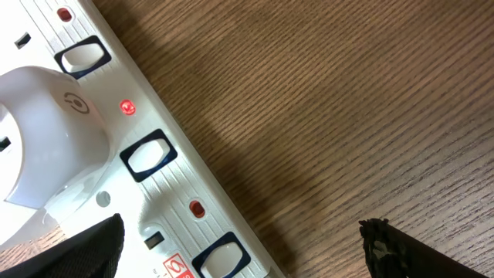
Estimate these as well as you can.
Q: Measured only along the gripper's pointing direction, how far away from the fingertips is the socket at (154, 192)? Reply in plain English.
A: Moving straight along its axis, the tool tip reaches the level of the socket at (154, 192) after 16 millimetres.
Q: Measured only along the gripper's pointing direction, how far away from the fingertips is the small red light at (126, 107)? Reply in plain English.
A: Moving straight along its axis, the tool tip reaches the level of the small red light at (126, 107) after 35 millimetres.
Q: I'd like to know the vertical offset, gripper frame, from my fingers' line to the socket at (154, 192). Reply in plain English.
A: In the gripper's frame, the socket at (154, 192) sits relative to its pointing line, up or down, at 5 millimetres up.
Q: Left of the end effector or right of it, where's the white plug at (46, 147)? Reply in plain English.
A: Measured against the claw, the white plug at (46, 147) lies left.
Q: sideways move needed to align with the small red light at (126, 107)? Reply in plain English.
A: The left-right offset of the small red light at (126, 107) with respect to the end effector is 53 millimetres left.
